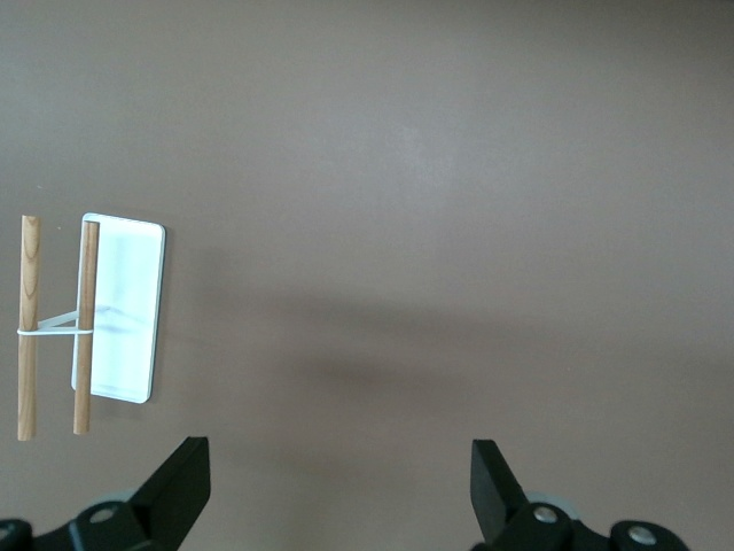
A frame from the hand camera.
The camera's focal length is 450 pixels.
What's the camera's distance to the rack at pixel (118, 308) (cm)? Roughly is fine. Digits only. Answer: 57
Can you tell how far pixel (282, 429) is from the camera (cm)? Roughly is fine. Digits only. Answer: 59
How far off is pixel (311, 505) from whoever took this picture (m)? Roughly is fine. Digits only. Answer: 0.60
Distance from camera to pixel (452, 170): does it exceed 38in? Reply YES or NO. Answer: NO
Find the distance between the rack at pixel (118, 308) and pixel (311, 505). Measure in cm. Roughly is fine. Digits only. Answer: 36
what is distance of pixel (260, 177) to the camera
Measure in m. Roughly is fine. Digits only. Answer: 0.54
